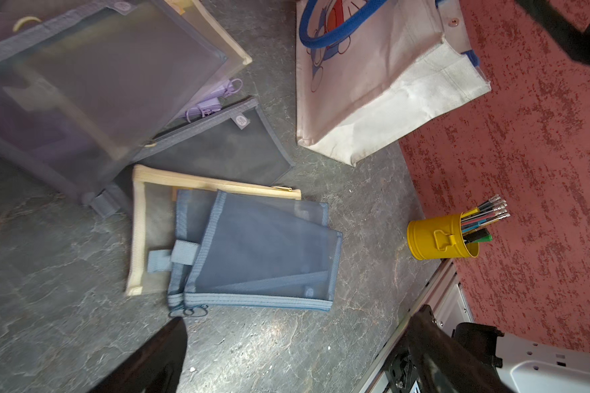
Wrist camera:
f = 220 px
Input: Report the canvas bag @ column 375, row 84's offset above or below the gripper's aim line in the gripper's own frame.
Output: 8.0 centimeters up.
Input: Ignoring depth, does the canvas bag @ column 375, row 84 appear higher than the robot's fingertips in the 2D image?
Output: Yes.
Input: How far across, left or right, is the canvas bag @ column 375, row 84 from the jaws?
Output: 9.9 centimeters right.
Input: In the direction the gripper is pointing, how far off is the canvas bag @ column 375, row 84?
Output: 25.7 centimeters.
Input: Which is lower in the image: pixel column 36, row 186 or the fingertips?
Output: The fingertips.
